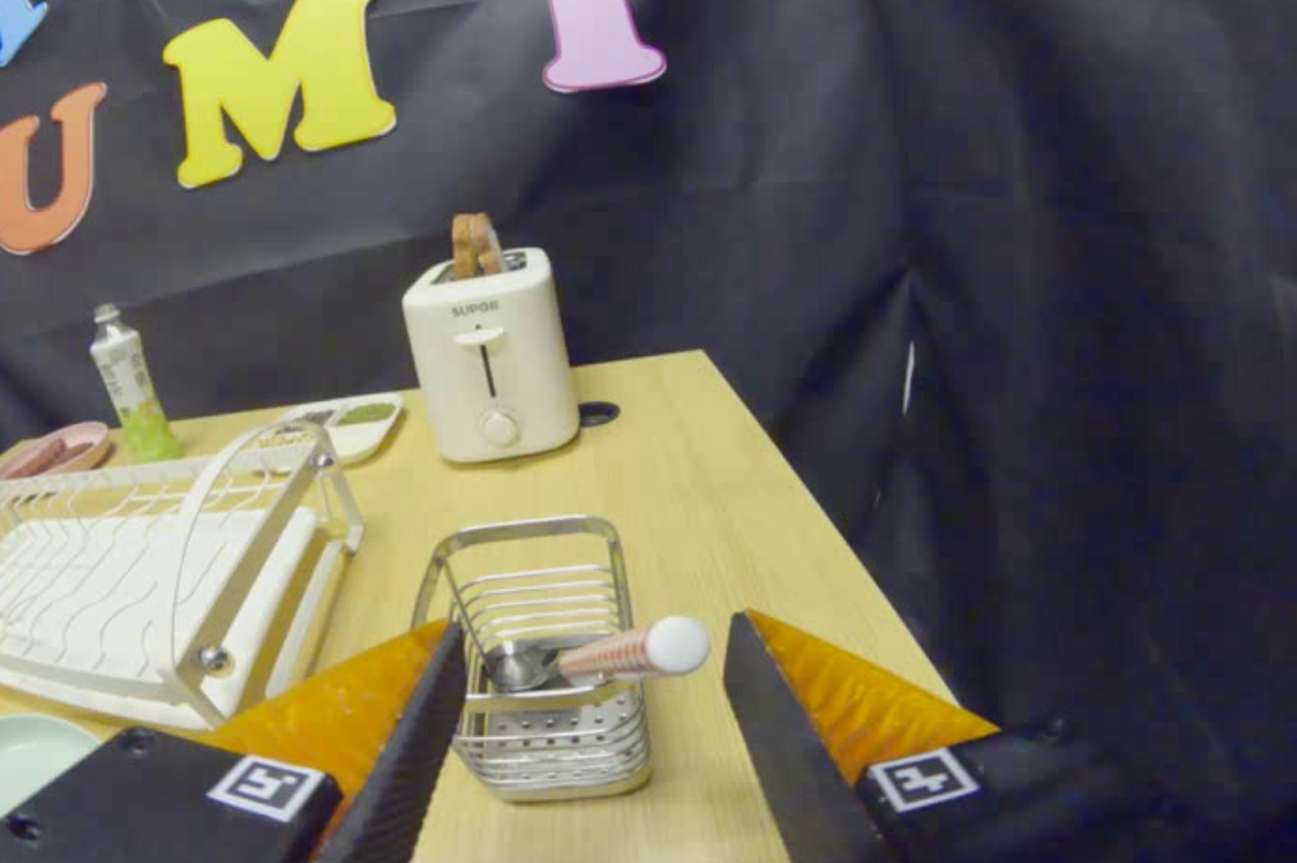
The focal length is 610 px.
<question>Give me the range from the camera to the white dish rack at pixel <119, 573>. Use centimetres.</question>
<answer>Approx. 32.8 centimetres.</answer>
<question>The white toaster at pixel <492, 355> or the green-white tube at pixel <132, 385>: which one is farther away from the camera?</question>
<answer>The green-white tube.</answer>
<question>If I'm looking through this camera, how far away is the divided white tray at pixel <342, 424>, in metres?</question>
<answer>Approx. 0.609 metres.</answer>
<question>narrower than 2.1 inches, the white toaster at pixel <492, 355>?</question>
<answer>No.</answer>
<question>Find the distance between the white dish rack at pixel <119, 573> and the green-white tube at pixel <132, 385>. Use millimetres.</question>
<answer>Approx. 298 millimetres.</answer>
